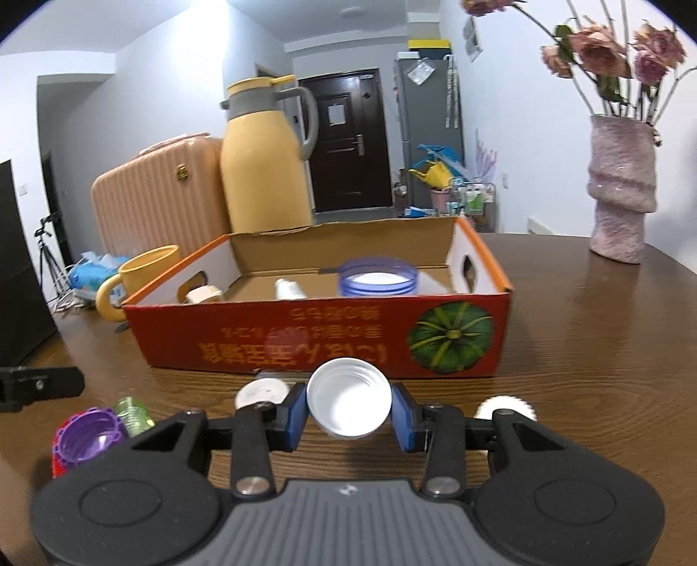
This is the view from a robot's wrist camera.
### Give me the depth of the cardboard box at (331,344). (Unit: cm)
22.9

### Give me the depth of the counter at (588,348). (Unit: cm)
23.2

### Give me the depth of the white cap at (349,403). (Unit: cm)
14.1

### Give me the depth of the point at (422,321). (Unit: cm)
20.7

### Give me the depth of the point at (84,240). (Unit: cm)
296.7

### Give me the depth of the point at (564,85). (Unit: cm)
71.3

